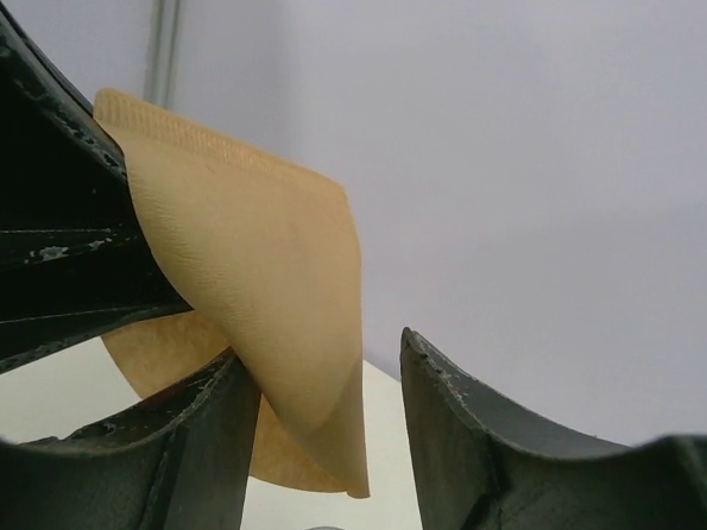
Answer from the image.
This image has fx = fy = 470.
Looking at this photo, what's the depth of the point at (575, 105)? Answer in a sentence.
The point at (575, 105) appears at a camera distance of 20.6 inches.
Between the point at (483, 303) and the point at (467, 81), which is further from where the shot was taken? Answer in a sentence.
From the camera's viewpoint, the farther of the point at (467, 81) and the point at (483, 303) is the point at (483, 303).
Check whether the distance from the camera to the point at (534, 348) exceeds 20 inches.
yep
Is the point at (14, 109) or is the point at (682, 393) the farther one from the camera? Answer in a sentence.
Of the point at (14, 109) and the point at (682, 393), the one farther from the camera is the point at (682, 393).
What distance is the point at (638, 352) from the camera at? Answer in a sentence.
The point at (638, 352) is at a depth of 23.7 inches.
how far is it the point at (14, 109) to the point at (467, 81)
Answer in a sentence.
The 3D distance between the point at (14, 109) and the point at (467, 81) comes to 21.7 inches.
